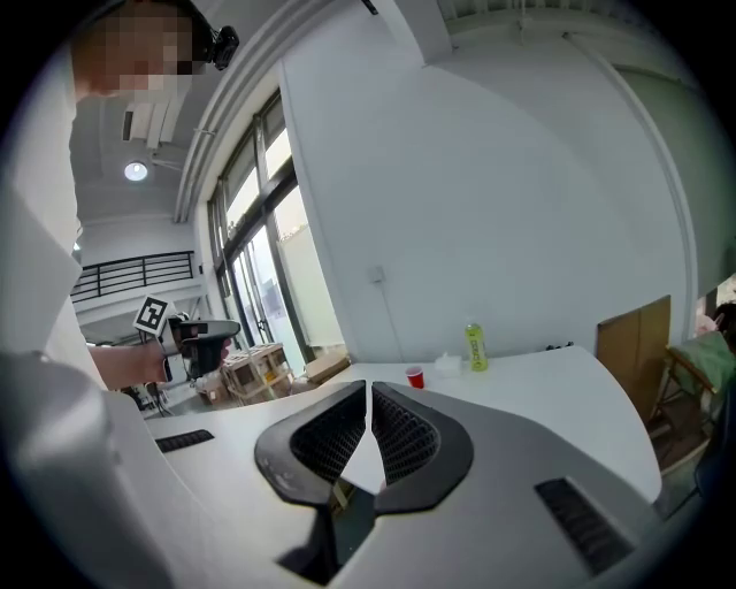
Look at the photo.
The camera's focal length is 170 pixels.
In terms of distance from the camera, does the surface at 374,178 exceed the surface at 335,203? no
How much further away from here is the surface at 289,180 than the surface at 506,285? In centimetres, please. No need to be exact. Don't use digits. eighty-eight centimetres
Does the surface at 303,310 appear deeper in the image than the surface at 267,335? no
